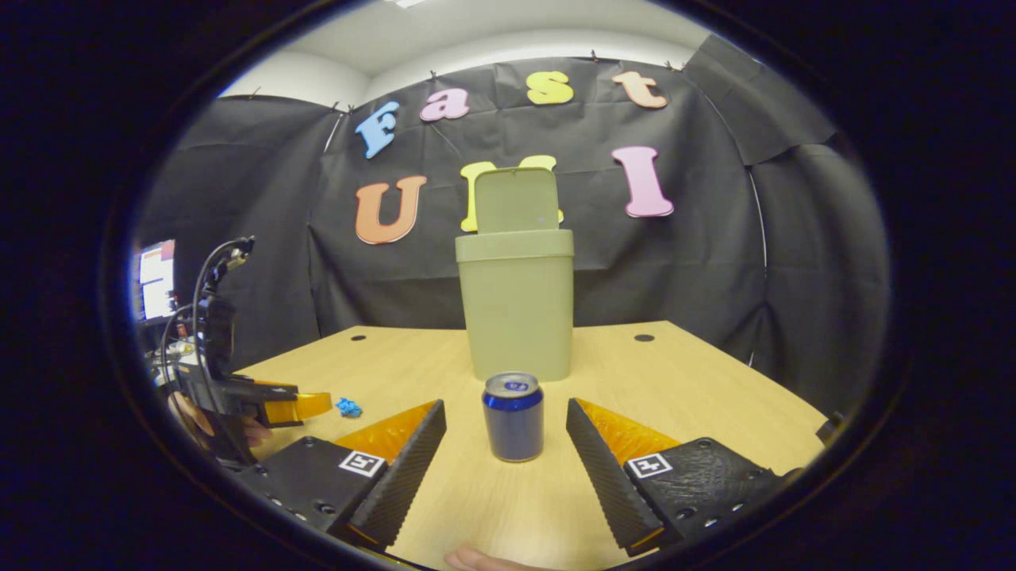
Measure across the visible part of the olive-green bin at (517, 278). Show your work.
Physical span ≈ 18.8 cm
Opposite edges: (459, 274), (572, 274)
Span in the image = 572 - 459 = 113 px
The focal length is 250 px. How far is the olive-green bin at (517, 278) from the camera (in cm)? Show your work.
Distance from the camera = focal length · physical span / span in the image = 250 · 18.8 / 113 = 41.6 cm
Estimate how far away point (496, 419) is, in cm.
21.2
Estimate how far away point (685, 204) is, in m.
0.654
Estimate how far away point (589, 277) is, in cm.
78.2
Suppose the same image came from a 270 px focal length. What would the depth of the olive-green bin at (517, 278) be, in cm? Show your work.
Distance from the camera = focal length · physical span / span in the image = 270 · 18.8 / 113 = 44.9 cm
